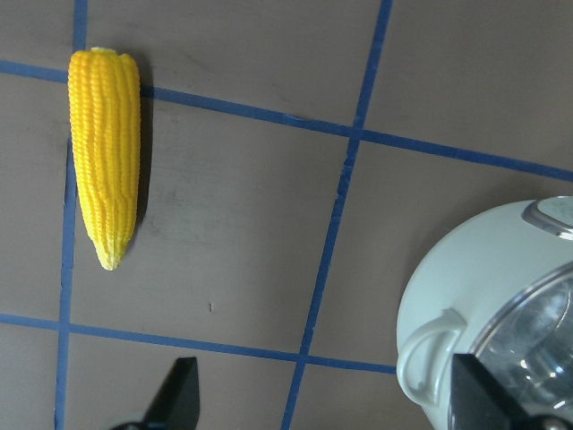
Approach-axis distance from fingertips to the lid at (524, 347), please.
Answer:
23.2 cm
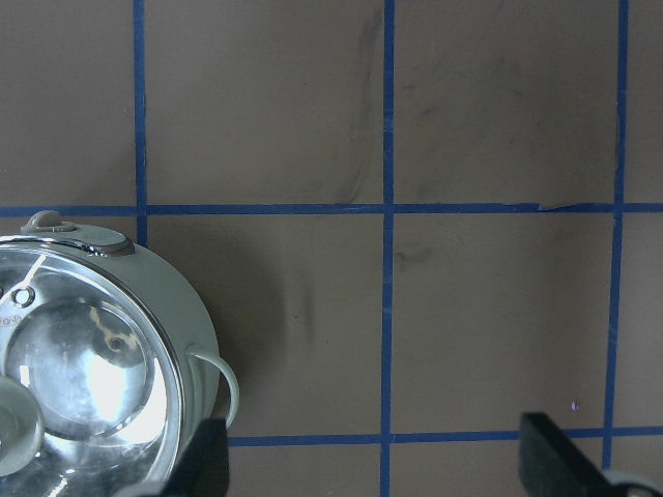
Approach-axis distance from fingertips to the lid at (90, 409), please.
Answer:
26.3 cm
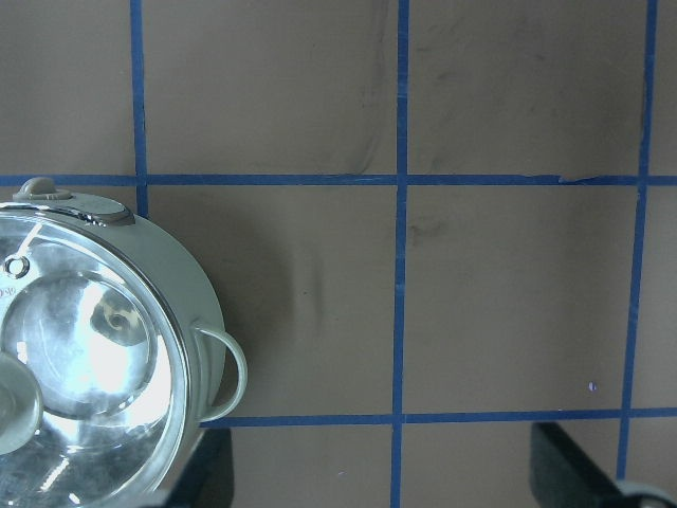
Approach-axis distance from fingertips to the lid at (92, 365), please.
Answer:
25.8 cm
